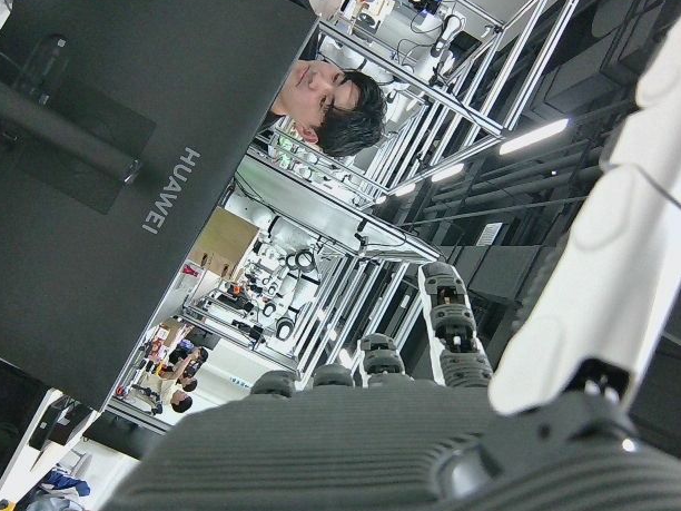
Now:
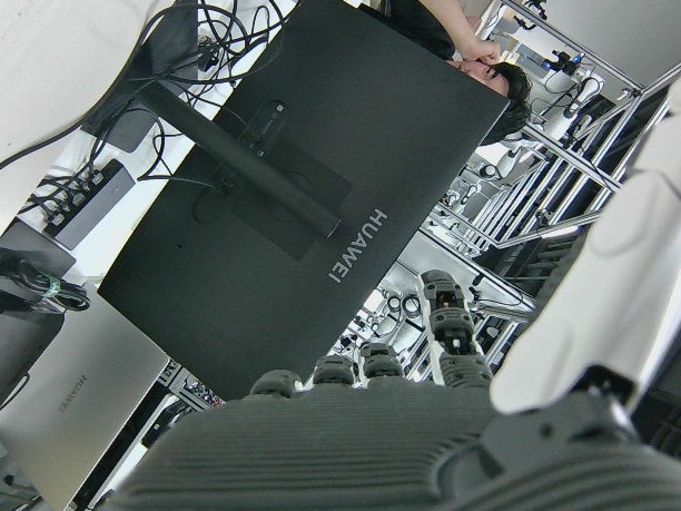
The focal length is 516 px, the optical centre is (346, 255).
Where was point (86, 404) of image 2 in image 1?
out of view
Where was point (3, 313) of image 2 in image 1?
out of view
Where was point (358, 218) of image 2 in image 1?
[167, 160]
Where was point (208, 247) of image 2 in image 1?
out of view
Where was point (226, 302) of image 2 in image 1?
[29, 272]
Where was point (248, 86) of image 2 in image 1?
[18, 21]
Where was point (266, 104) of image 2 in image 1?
[43, 40]
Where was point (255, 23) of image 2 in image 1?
out of view
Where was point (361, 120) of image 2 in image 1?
[157, 50]
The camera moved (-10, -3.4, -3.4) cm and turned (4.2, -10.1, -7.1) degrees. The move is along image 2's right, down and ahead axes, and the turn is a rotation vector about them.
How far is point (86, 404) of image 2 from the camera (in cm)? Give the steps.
Same point in image 1: out of view, so can't triangulate
Depth ≈ 86.0 cm
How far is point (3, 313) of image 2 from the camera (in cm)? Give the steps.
Same point in image 1: out of view, so can't triangulate
Depth ≈ 65.9 cm
